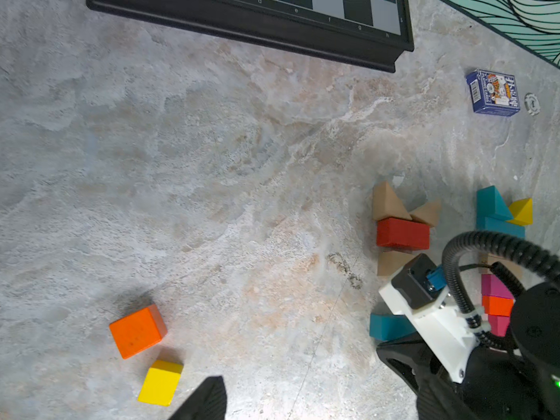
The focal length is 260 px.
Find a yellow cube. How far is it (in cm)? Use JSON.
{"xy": [160, 383], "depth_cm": 21.9}
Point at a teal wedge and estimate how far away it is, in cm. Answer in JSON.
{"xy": [492, 204], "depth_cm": 38.3}
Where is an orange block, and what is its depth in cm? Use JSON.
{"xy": [498, 305], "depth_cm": 38.1}
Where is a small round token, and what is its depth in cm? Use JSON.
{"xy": [531, 104], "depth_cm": 48.7}
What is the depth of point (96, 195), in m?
0.237
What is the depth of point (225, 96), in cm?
28.9
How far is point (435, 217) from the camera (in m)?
0.341
